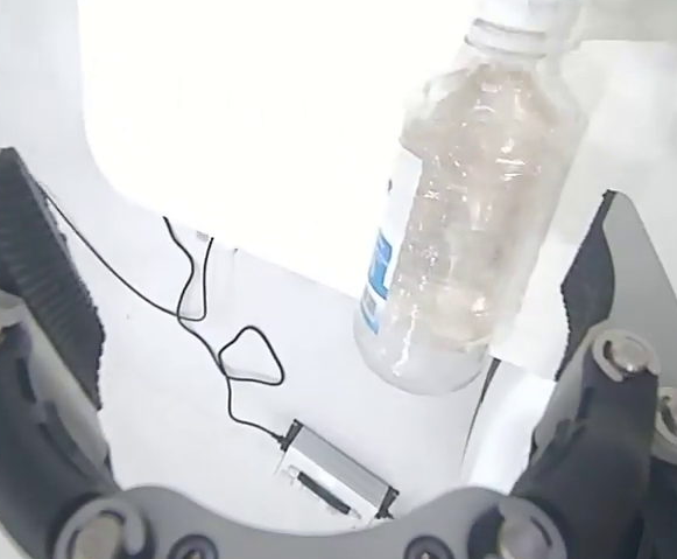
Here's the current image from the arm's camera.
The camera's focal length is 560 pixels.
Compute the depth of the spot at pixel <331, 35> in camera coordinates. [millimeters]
262 mm
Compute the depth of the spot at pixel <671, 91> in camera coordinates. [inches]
8.5 in
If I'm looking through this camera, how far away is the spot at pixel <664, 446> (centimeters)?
8.6 cm
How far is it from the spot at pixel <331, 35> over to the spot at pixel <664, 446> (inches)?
9.2 in
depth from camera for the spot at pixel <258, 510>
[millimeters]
1591 mm
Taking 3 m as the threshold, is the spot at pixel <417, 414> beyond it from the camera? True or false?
false
